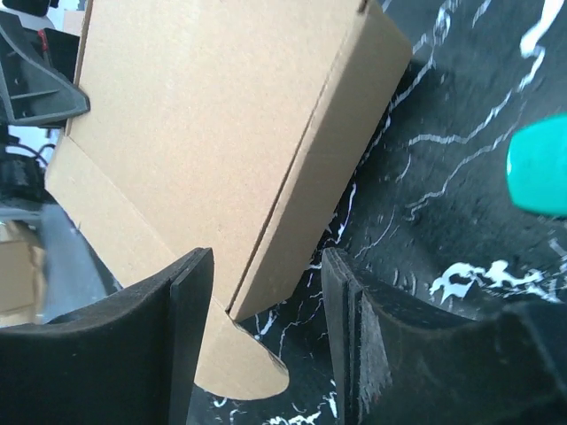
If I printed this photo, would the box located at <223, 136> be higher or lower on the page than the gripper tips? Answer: higher
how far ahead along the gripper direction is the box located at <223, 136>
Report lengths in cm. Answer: about 8.0 cm
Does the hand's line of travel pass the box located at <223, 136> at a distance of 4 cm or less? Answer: yes
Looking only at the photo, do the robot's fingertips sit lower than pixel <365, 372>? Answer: no
